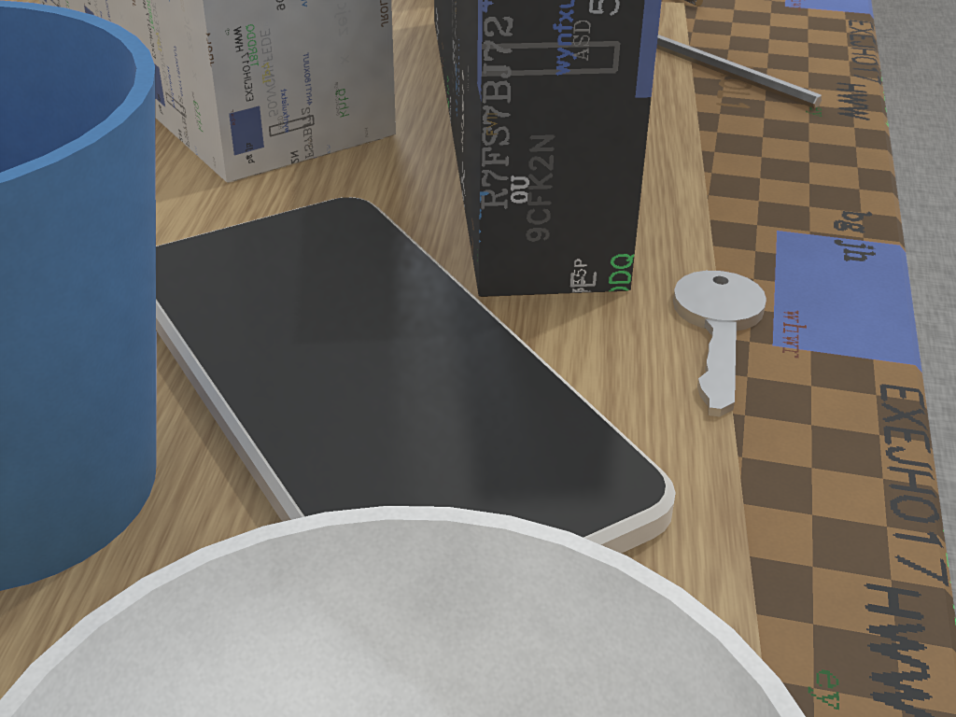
Checking the phone @ column 388, row 381 against the point at column 22, row 44, the one with less depth is the point at column 22, row 44.
The key @ column 722, row 318 and the phone @ column 388, row 381 are 8.5 cm apart.
The depth offset of the point at column 453, row 212 relative to the point at column 236, row 380 is 7.7 cm.
Between the point at column 89, row 161 and the point at column 191, row 545, the object deeper in the scene is the point at column 191, row 545.
